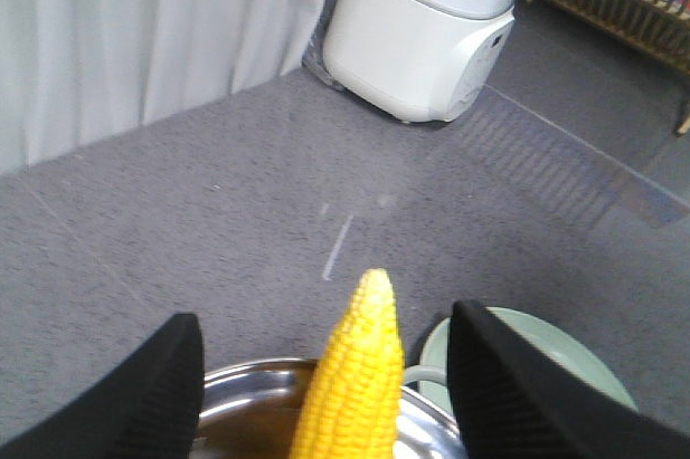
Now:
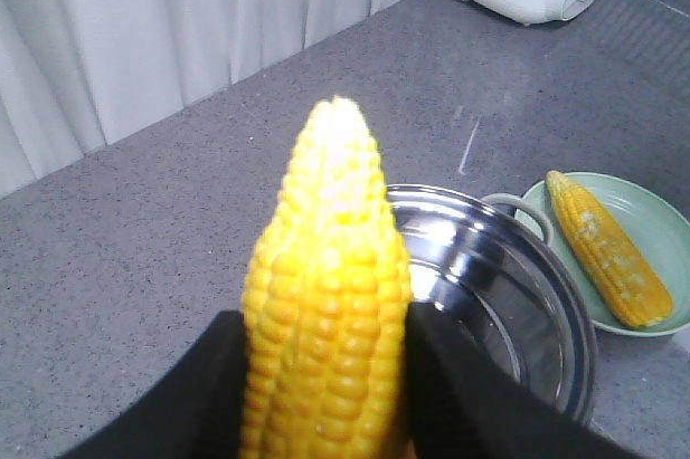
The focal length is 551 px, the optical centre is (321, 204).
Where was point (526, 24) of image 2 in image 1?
[406, 121]
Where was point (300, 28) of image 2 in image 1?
[136, 99]
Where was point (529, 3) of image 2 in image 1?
[411, 100]
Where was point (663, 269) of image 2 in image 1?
hidden
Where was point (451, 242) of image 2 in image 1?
hidden
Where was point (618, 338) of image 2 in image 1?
out of view
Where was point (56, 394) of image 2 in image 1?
out of view
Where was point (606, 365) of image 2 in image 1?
out of view
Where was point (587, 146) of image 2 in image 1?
[485, 269]
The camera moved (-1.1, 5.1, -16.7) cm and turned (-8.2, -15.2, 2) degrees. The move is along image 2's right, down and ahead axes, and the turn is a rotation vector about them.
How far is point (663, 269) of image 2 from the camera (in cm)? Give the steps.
Match in image 1: hidden, so can't triangulate
Depth ≈ 55.2 cm
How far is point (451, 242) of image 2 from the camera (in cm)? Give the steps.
Match in image 1: hidden, so can't triangulate
Depth ≈ 44.8 cm
